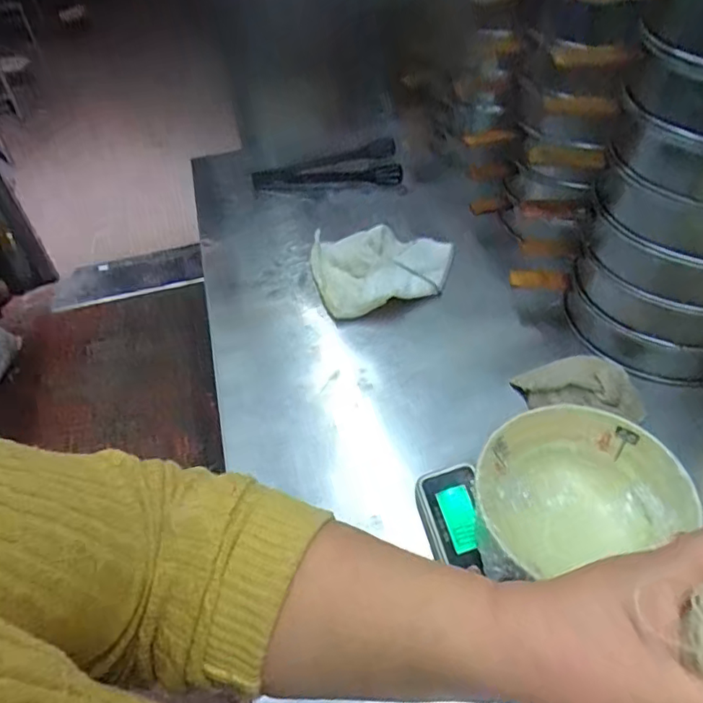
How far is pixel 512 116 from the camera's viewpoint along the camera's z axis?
823 mm

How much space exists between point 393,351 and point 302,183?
41.2 centimetres

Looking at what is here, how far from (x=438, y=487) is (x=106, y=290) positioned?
6.112ft

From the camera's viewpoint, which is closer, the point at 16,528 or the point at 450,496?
the point at 16,528

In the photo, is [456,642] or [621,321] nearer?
[456,642]

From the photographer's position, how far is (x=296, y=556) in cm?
26.6

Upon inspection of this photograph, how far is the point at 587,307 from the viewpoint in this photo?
27.16 inches

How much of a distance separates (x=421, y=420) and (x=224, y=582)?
424mm

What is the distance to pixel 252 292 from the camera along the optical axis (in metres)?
0.856

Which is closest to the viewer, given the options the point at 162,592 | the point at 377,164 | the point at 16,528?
the point at 16,528

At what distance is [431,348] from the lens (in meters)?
0.728

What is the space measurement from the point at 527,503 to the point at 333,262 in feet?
1.594

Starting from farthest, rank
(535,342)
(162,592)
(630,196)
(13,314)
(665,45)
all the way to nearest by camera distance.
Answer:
(13,314)
(535,342)
(630,196)
(665,45)
(162,592)

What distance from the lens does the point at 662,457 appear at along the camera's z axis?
1.625ft

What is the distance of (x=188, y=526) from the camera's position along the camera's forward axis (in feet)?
0.904

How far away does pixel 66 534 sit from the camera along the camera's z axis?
21.0 centimetres

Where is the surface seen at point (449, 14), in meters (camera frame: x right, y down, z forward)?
(0.136, -0.468, 0.771)

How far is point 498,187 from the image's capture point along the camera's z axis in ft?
2.792

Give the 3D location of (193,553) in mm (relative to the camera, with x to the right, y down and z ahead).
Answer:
(-76, 97, 267)

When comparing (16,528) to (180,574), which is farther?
(180,574)

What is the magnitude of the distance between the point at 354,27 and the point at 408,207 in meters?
0.376

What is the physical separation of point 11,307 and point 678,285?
201.9cm

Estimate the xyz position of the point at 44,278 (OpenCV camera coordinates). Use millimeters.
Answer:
(-1173, -280, 2120)
